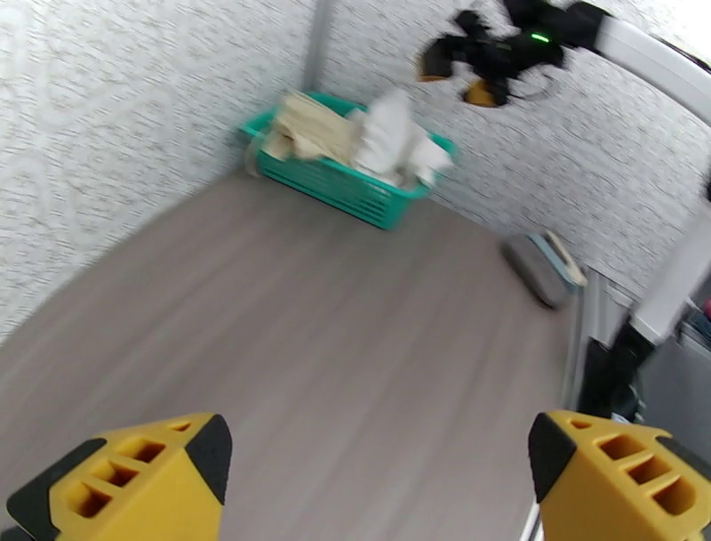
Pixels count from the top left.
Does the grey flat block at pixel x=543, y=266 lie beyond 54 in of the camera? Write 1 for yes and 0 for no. 0
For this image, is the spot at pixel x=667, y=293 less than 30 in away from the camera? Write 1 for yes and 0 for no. 1
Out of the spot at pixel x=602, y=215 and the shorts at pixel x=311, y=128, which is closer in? the shorts at pixel x=311, y=128
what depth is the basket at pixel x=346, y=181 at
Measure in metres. 0.598 m
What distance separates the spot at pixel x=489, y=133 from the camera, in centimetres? 67.0 cm
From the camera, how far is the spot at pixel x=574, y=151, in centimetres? 60.8 cm
